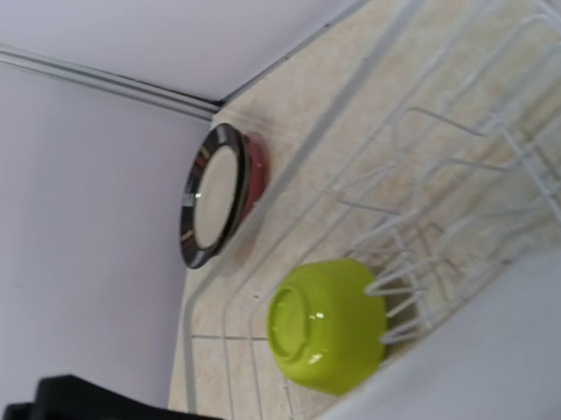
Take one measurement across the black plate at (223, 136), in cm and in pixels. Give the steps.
True size ≈ 21.0 cm
Endpoints: (196, 268), (231, 126)
Apparent size = √((231 - 196)² + (268 - 126)²) = 146 px
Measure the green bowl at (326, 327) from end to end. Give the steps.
True size ≈ 9.9 cm
Endpoints: (326, 261), (326, 392)
Apparent size = 392 - 261 = 131 px
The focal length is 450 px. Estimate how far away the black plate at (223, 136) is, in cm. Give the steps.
Distance = focal length × true size / apparent size = 450 × 21.0 / 146 = 64.7 cm
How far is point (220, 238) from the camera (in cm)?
58.9
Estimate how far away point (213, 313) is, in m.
0.672
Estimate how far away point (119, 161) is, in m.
0.828
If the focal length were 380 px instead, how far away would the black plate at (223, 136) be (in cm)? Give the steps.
Distance = focal length × true size / apparent size = 380 × 21.0 / 146 = 54.7 cm
